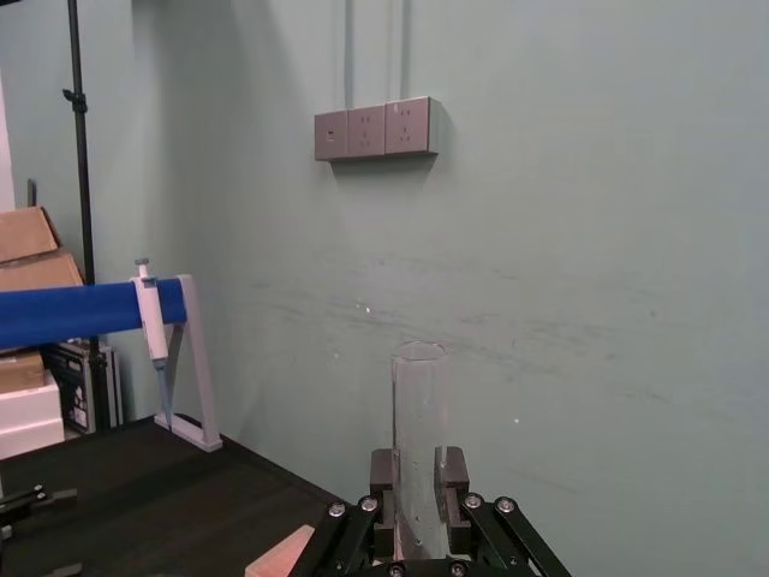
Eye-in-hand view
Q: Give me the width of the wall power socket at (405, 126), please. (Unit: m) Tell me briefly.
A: 0.087 m wide.
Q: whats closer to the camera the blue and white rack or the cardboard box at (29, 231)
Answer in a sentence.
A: The blue and white rack is closer to the camera.
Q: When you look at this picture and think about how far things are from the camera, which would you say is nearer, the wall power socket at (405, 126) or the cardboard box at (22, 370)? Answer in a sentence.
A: That would be the wall power socket.
